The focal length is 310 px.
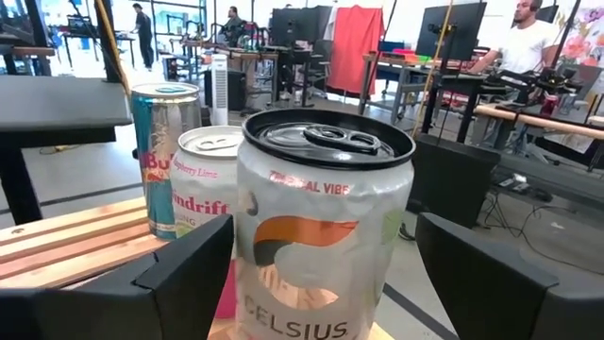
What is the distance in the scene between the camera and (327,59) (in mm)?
5208

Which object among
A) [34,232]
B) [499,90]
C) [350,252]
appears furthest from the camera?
[499,90]

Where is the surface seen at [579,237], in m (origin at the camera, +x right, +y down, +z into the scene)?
(2.057, 0.488, 2.227)

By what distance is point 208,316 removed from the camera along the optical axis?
8.6 centimetres

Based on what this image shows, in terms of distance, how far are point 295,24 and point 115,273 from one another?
15.796ft

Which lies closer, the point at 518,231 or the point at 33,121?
the point at 33,121

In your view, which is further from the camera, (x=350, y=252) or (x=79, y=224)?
(x=79, y=224)

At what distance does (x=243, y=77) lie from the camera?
429.8 centimetres

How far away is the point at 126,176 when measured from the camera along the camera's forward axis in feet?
7.95

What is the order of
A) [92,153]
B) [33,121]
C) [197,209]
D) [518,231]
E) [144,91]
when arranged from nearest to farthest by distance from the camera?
[197,209] → [144,91] → [33,121] → [518,231] → [92,153]

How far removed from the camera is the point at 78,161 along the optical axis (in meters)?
2.58

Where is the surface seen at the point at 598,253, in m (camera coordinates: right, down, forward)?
(2.031, 0.560, 2.065)

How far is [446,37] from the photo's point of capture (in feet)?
8.00

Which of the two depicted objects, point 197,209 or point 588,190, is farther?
point 588,190

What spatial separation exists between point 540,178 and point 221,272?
250.5 centimetres

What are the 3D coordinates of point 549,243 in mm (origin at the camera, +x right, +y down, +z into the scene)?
(1761, 508, 2134)

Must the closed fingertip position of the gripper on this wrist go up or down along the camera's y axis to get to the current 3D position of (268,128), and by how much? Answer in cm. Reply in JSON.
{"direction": "up", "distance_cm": 3.3}

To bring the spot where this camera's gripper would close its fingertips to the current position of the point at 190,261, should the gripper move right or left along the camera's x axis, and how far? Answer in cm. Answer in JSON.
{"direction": "left", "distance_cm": 3.7}

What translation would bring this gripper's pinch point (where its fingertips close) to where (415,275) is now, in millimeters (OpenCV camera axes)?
(652, 576, 1629)

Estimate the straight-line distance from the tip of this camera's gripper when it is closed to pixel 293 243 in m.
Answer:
0.02

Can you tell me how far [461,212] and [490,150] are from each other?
48.7 cm

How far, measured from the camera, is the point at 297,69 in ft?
16.24

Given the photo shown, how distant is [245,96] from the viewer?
174.67 inches

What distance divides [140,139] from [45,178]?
2.70m

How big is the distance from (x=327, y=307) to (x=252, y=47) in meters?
4.64

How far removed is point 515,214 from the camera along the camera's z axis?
2429 mm

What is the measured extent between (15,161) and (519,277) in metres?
1.37
